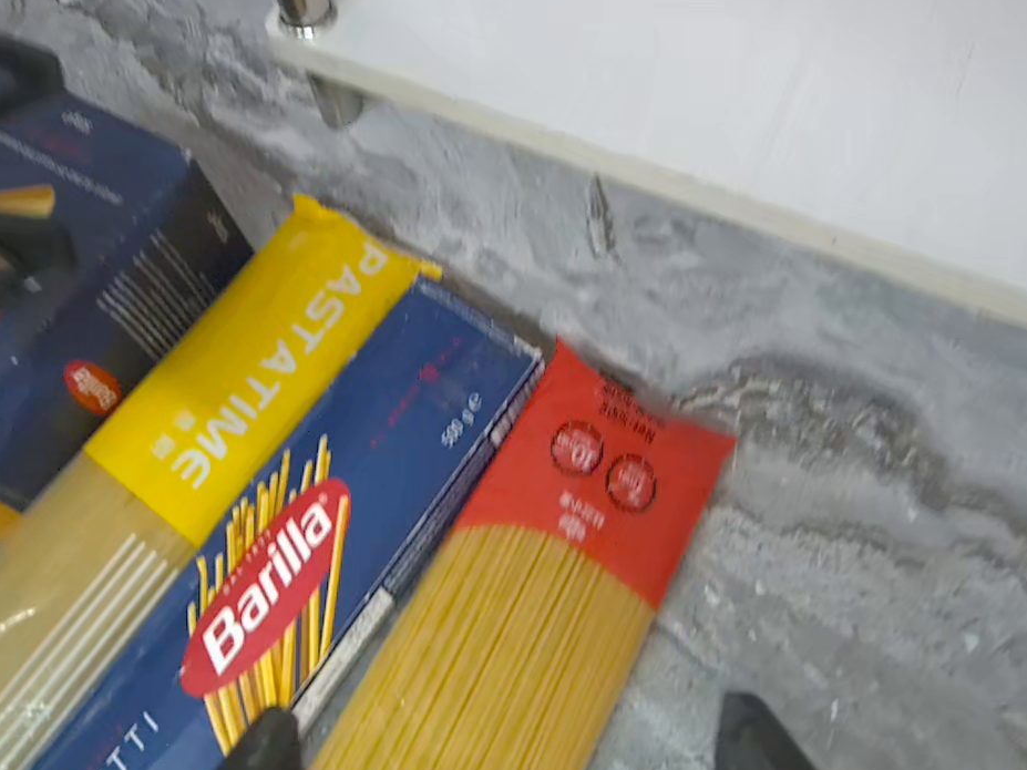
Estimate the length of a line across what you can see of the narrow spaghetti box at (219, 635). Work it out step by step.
Actual span ≈ 6.9 cm
Edges: (168, 594), (314, 712)
Span in pixels = √((314 - 168)² + (712 - 594)²) = 188 px
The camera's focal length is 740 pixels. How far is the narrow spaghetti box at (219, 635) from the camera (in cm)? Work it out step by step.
Depth = focal length × actual span / span in pixels = 740 × 6.9 / 188 = 27.2 cm
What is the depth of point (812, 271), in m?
0.358
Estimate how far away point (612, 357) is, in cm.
34.6
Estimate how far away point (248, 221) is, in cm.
40.4
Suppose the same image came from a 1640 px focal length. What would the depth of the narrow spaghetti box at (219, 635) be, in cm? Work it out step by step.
Depth = focal length × actual span / span in pixels = 1640 × 6.9 / 188 = 60.2 cm
